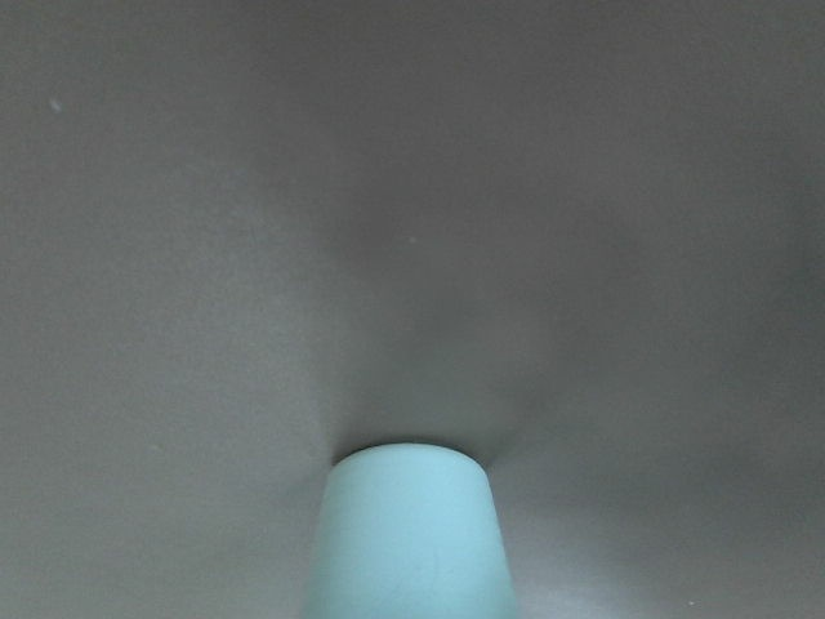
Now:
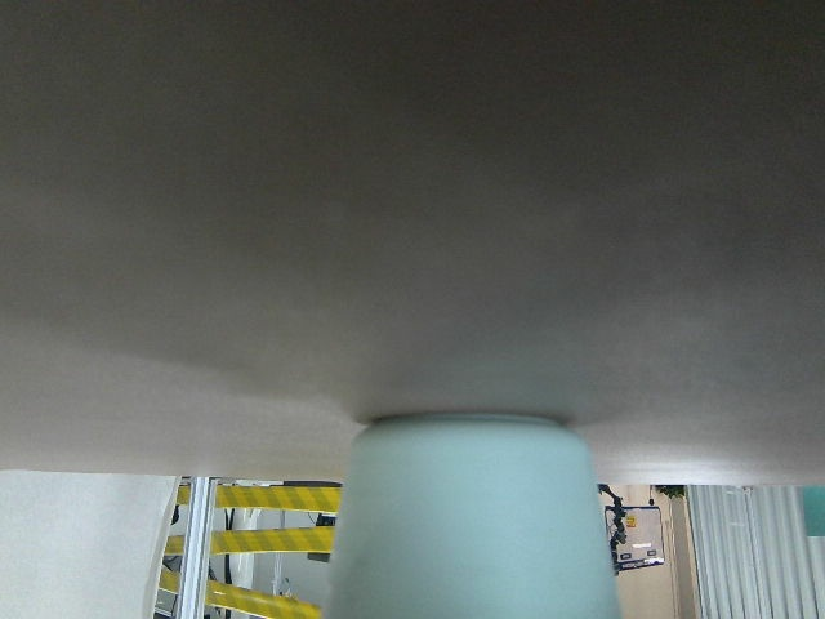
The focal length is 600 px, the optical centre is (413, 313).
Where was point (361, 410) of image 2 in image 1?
[325, 449]
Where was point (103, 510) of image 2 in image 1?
out of view
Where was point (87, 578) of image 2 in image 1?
out of view
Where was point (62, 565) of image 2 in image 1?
out of view
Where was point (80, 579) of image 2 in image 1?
out of view
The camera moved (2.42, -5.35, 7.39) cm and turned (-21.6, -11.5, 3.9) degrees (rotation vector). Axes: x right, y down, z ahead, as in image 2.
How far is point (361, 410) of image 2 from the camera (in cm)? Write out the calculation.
In image 1: (325, 449)
Lens distortion: small
Corrected for the turn = (325, 449) rotated by (21.6, 11.5, -3.9) degrees = (449, 220)
Shift in y = 220 − 410 = -190 px
Pixels from centre = 220 − 313 = -93 px
Depth = (focal length × move down − pixels from centre × move ahead) / shift = (600 × (-5.35) − (-93) × 7.39) / (-190) = (-3210 − (-687.27)) / (-190) = -2522.73 / (-190) = 13.3 cm
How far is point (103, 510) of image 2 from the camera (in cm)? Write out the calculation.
In image 1: out of view, so can't triangulate
Depth ≈ 121.9 cm
